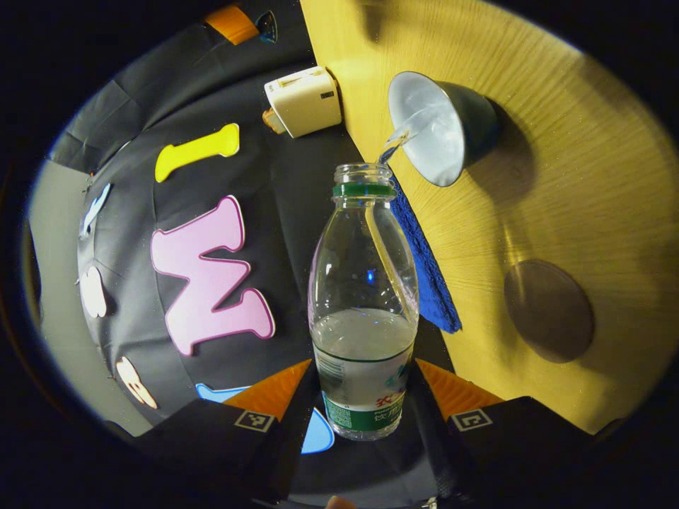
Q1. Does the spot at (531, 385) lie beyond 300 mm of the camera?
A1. no

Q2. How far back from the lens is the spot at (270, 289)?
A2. 445 mm

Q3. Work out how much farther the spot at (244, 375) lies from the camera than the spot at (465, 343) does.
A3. 99 mm

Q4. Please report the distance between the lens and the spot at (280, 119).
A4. 448 mm

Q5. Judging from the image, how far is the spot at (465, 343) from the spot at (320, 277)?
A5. 323 mm

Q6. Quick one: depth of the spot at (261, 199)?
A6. 491 mm

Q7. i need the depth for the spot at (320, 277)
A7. 106 mm

